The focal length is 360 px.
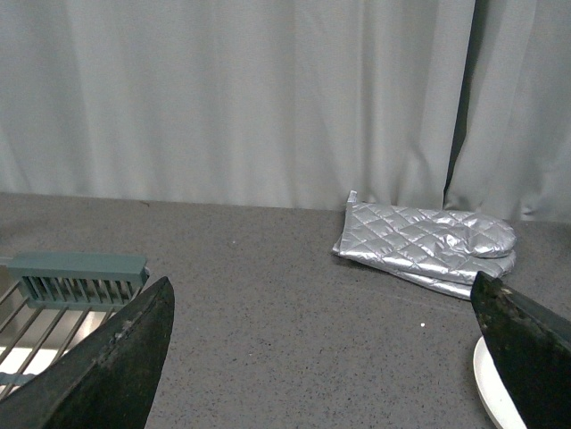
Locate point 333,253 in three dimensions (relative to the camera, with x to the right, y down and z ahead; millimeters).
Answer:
(75, 52, 554)

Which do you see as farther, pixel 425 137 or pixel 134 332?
pixel 425 137

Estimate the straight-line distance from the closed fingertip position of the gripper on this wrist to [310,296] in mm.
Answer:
384

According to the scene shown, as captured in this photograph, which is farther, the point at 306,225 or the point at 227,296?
the point at 306,225

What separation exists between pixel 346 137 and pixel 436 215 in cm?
19.5

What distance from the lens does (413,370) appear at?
0.387 m

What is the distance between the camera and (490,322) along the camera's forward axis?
0.090m

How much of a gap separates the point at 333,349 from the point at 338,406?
6.6cm

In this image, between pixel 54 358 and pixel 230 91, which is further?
pixel 230 91

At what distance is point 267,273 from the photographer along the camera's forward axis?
20.09 inches

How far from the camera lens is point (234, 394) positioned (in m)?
0.358

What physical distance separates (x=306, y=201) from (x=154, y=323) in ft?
1.884

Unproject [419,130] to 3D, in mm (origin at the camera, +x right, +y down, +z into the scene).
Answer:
(215, -141, 566)

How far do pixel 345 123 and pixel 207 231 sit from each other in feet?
0.937

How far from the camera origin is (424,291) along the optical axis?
0.492m

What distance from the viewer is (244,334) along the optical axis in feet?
1.379

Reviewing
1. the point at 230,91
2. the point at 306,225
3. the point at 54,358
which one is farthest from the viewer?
the point at 306,225

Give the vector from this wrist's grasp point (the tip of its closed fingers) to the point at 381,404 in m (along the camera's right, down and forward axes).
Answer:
(0.086, 0.166, 0.251)

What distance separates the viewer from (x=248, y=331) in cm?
42.4

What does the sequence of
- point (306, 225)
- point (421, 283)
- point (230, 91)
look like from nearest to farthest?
point (421, 283) < point (230, 91) < point (306, 225)

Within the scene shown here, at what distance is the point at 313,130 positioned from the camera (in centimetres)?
57.8

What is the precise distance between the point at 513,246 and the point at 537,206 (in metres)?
0.173

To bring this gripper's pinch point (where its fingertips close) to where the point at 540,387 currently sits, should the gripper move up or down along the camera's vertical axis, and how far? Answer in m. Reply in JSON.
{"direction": "down", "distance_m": 0.017}

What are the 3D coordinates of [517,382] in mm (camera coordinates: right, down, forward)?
(54, 38, 82)

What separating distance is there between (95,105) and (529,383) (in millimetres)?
664

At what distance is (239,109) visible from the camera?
57.1 centimetres

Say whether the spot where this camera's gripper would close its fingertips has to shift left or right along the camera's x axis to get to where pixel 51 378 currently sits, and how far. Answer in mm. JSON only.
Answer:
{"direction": "left", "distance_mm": 52}
